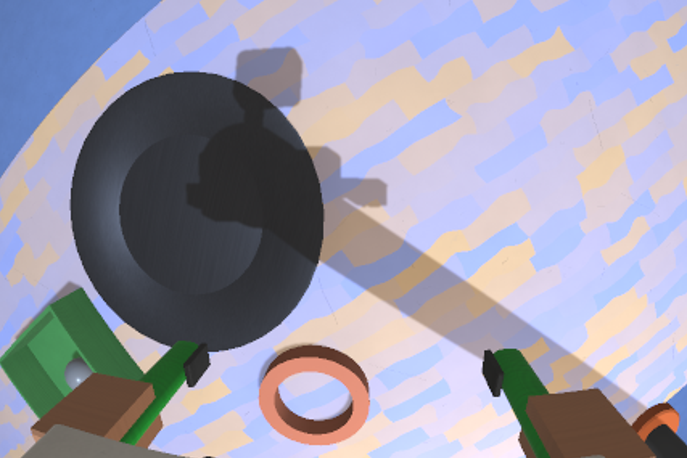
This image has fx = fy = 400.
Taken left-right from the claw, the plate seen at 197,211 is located 15 cm left.
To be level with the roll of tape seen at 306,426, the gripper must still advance 20 cm.
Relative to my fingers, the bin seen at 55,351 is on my left.
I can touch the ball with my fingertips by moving 31 cm left, 14 cm down and 17 cm forward.
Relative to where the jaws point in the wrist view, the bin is 14 cm down.
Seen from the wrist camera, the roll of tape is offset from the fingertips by 6 cm left.
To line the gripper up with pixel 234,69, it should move 11 cm left and 15 cm up.
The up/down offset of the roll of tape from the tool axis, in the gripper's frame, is 19 cm down.
